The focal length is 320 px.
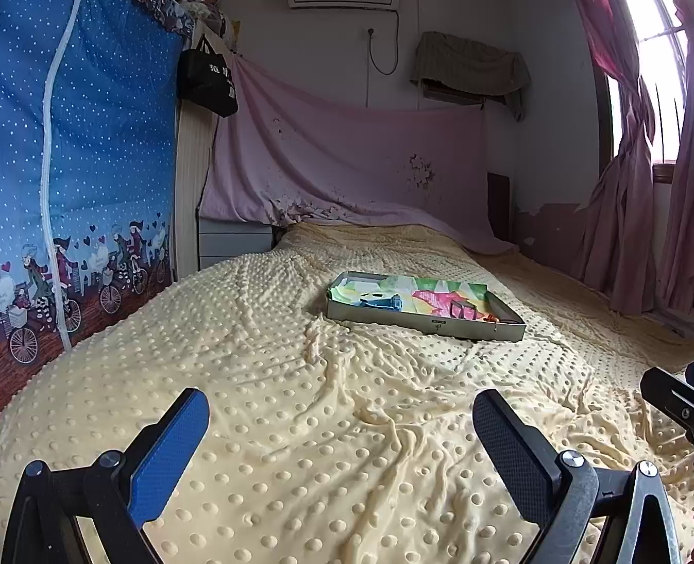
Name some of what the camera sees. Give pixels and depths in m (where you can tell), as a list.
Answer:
- bed [294, 458]: 0.232 m
- blue fabric wardrobe [36, 173]

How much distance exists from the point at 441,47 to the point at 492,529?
2340mm

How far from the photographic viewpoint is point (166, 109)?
1.019m

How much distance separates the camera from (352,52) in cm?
176.3

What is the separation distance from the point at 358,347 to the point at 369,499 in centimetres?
22.2

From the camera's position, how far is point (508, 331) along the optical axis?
483 mm

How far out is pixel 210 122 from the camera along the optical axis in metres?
1.537

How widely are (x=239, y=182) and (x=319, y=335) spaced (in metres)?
1.417

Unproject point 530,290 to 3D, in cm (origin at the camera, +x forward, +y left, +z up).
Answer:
(110.2, -72.1, -2.4)

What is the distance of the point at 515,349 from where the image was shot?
0.447m

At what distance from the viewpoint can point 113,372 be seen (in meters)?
0.256

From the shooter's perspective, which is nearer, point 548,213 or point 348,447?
point 348,447

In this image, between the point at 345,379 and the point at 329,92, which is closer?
the point at 345,379

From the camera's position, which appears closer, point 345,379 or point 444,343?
point 345,379

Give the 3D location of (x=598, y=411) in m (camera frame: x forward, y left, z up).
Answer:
(0.286, -0.324, -0.158)

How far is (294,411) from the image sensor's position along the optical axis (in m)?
0.287

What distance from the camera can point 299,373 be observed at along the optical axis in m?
0.337

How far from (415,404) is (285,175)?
163.7cm
